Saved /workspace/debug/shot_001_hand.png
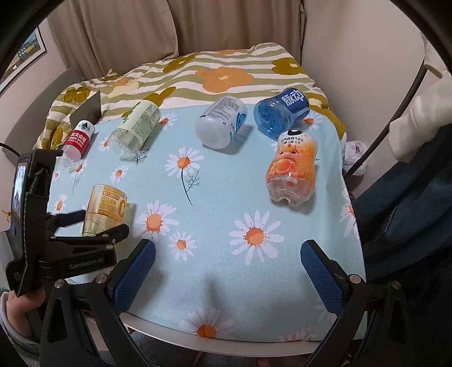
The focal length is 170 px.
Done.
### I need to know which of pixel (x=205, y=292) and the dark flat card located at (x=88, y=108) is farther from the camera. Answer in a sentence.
Of pixel (x=205, y=292) and the dark flat card located at (x=88, y=108), the one farther from the camera is the dark flat card located at (x=88, y=108).

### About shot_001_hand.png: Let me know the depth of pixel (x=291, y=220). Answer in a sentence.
Relative to the camera, pixel (x=291, y=220) sits at a depth of 20.6 centimeters.

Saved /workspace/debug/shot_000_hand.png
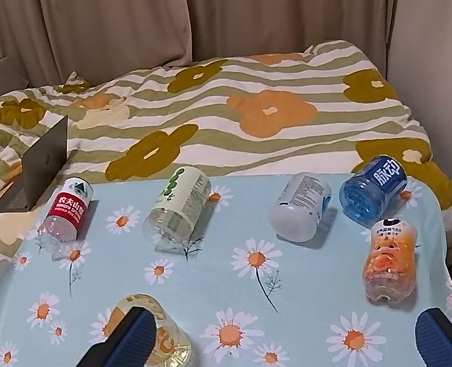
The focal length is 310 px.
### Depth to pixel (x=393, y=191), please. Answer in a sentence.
Along the camera's viewing axis, pixel (x=393, y=191) is 36.2 centimeters out.

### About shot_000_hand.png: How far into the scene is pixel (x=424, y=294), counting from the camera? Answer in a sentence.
The z-distance from the camera to pixel (x=424, y=294) is 28.9 centimeters.

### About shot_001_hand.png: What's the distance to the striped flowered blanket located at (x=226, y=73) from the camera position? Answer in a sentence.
The striped flowered blanket located at (x=226, y=73) appears at a camera distance of 76.0 centimeters.

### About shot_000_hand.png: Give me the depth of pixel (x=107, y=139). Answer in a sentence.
Along the camera's viewing axis, pixel (x=107, y=139) is 108.6 centimeters out.

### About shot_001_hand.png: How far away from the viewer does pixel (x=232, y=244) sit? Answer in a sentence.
The distance between the lens and pixel (x=232, y=244) is 20.0 centimeters.

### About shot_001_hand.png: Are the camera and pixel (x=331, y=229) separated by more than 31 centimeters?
No

